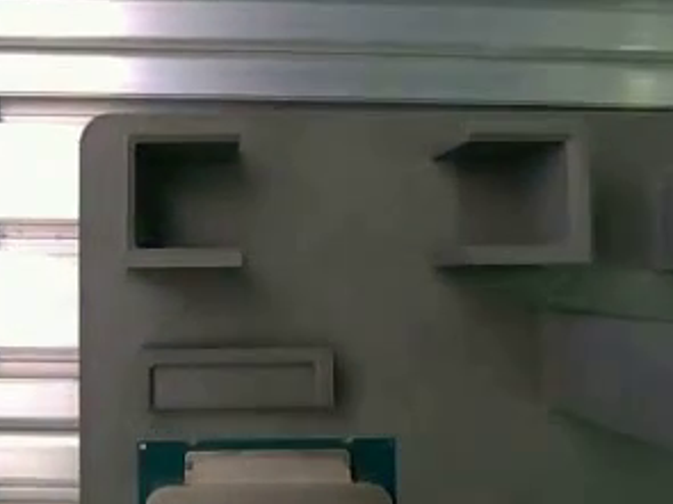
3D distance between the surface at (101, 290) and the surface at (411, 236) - 0.097 m.
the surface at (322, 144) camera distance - 0.282 m.
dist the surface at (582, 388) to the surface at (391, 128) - 0.095 m.
